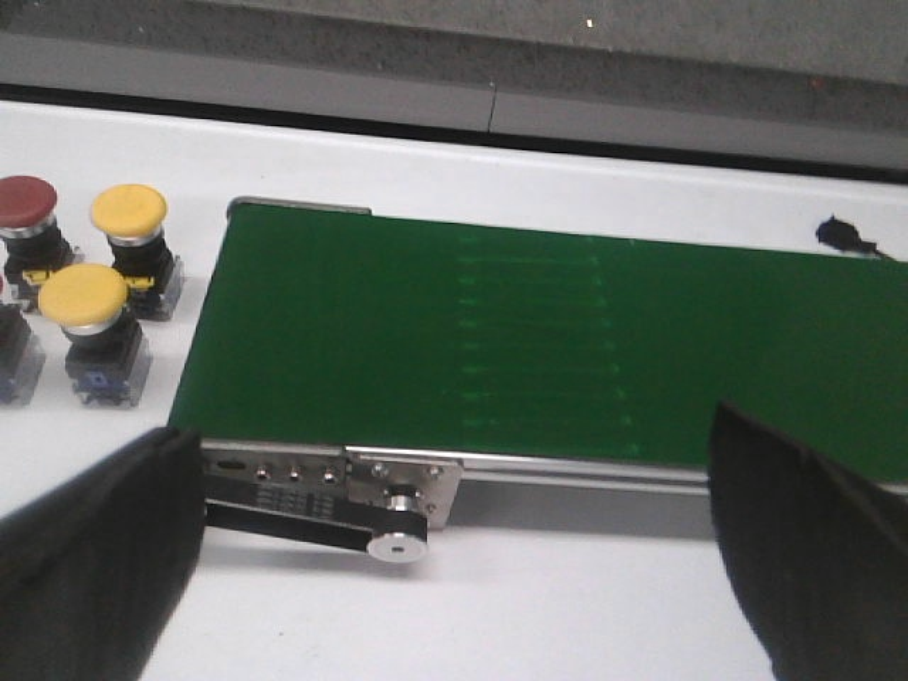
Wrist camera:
Quick one: depth of the green conveyor belt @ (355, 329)? (Unit: cm)
34.8

Which direction, left or right, aligns the end effector with the yellow button @ (82, 294)?
left

In 3D, how far are the fingertips from the red button @ (26, 197)? (Unit: cm)
35.4

